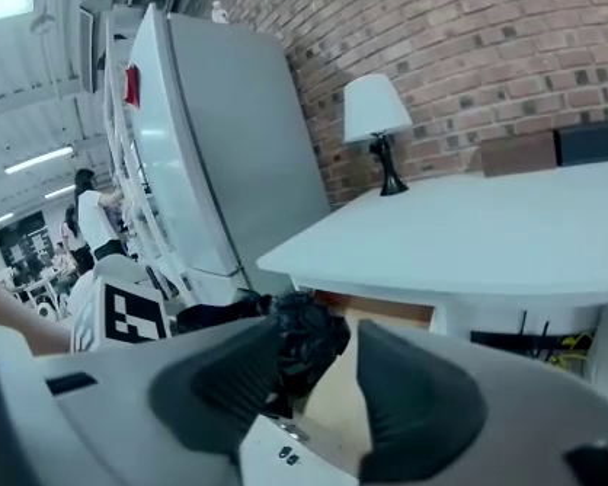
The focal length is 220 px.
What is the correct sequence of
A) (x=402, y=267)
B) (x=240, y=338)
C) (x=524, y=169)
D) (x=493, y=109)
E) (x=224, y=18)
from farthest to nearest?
(x=224, y=18), (x=493, y=109), (x=524, y=169), (x=402, y=267), (x=240, y=338)

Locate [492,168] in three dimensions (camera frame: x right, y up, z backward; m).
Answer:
(0.499, 0.182, -0.441)

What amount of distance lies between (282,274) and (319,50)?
0.896m

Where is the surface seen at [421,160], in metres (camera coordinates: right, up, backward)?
(0.408, 0.278, -0.665)

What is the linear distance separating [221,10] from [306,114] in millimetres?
591

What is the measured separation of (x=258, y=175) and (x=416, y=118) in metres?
0.566

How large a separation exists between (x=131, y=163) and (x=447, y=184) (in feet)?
3.997

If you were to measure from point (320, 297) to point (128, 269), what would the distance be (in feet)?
5.176

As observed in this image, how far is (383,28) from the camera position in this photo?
50.7cm

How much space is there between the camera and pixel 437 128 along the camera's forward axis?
0.581 meters

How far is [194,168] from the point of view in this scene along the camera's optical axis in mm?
515

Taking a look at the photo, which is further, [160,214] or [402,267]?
[160,214]

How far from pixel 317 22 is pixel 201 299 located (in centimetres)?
129.7

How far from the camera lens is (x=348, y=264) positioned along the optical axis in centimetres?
34.1

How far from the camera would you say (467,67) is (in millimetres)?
424

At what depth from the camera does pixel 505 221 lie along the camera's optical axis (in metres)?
0.275

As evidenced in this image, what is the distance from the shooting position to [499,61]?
356 mm

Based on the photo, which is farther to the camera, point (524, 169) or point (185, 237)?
point (185, 237)

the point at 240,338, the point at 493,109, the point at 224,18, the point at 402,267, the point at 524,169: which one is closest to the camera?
the point at 240,338

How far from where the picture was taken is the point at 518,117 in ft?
1.316

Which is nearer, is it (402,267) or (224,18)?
(402,267)

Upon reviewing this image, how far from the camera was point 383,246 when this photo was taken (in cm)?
35.9

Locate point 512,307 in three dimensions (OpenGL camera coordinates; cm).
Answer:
(73.8, -26.6, -59.9)
